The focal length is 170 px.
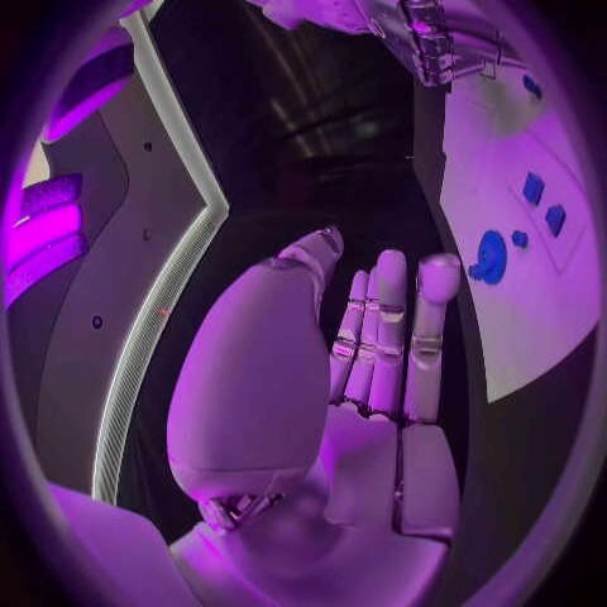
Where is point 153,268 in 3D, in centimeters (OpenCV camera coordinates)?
(-122.1, -21.5, 103.7)

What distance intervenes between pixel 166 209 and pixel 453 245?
5.751 feet

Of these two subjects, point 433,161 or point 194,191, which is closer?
point 433,161

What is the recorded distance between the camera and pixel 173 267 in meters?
1.157

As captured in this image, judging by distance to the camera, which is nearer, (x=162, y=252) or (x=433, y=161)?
(x=433, y=161)

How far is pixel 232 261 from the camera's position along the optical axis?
108.6 cm

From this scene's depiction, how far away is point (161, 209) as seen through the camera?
1017mm

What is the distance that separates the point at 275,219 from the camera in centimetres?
110.0

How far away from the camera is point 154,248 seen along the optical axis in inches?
40.38

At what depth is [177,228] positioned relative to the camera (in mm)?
1175

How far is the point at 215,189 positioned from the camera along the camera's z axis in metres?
1.400

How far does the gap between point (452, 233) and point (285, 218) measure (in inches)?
37.38

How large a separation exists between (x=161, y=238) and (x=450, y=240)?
172.8 cm

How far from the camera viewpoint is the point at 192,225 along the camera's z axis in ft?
4.227

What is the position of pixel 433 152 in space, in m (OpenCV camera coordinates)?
(0.351, -0.329, 0.317)

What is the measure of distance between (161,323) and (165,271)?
339 mm

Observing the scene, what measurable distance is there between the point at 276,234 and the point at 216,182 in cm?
100.8

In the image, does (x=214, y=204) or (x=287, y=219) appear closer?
(x=287, y=219)

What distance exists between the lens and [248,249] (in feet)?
3.479

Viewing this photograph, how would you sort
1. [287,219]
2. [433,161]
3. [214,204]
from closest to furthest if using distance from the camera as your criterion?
[433,161]
[287,219]
[214,204]

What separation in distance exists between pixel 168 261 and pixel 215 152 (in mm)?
975

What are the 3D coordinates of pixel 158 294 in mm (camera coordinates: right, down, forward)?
(-1168, -52, 1057)

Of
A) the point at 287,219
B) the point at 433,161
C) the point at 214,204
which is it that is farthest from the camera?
the point at 214,204
